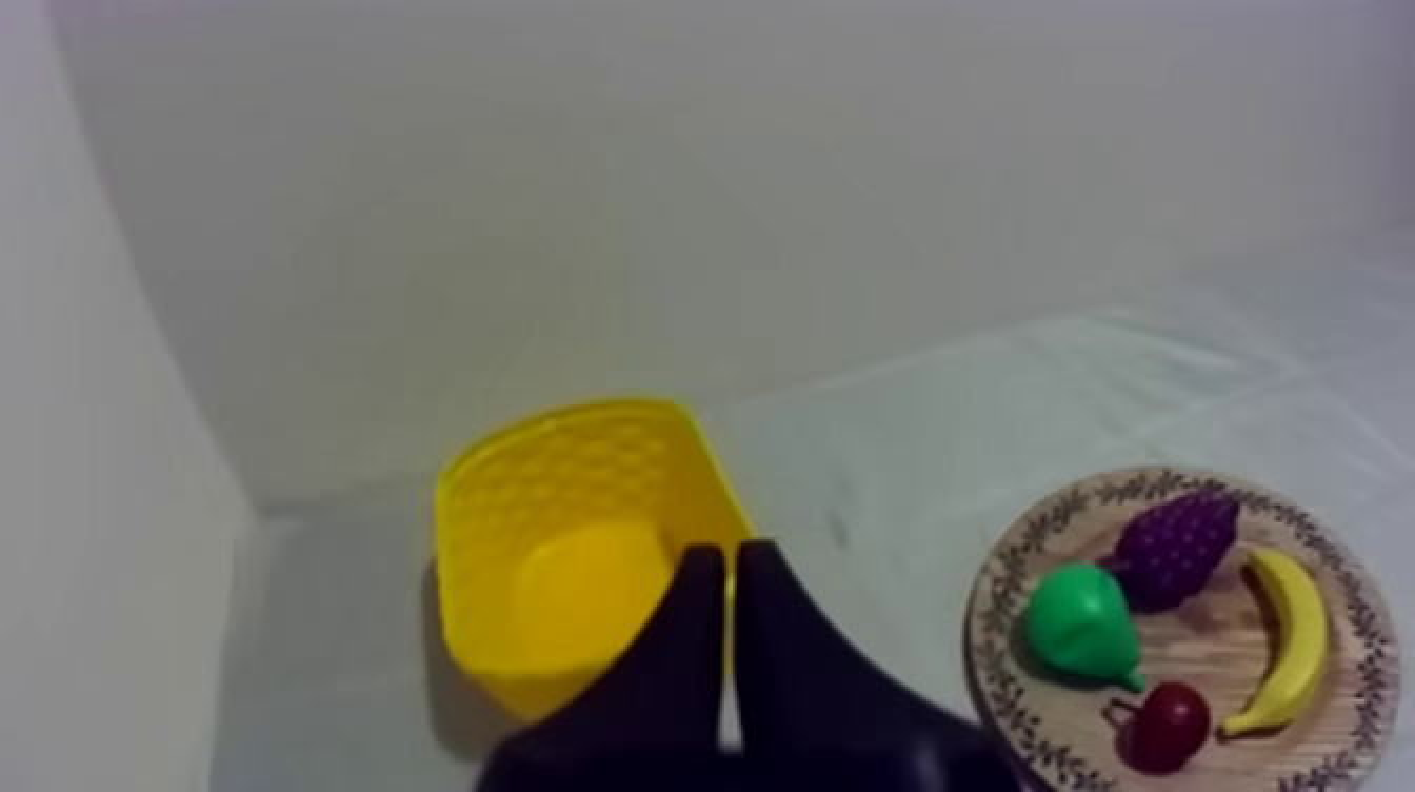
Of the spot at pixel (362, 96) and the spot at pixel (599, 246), the spot at pixel (362, 96) is higher.
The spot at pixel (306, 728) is 0.0 cm above the work surface.
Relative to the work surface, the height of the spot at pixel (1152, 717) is 4.0 cm.
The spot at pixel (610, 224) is 19.5 cm above the work surface.
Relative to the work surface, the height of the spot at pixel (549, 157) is 26.4 cm.
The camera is 45.6 cm above the work surface.
